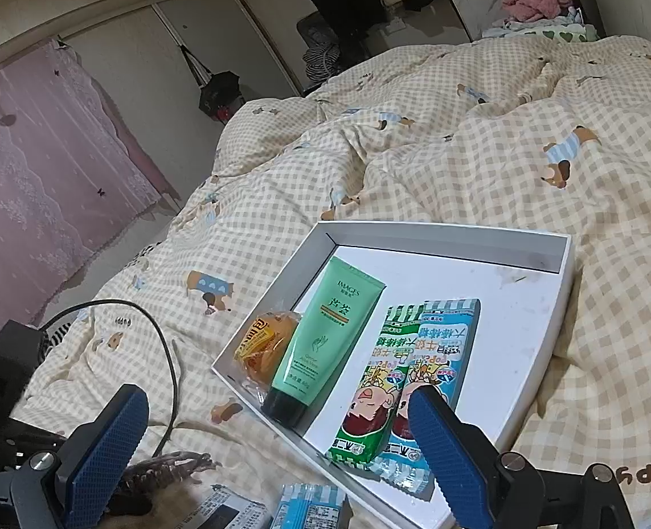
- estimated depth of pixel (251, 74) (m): 2.29
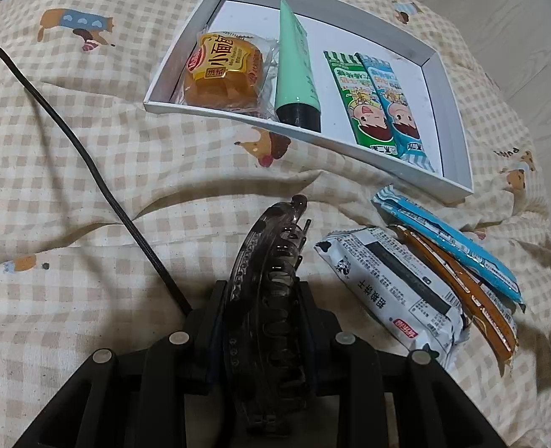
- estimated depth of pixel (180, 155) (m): 0.13
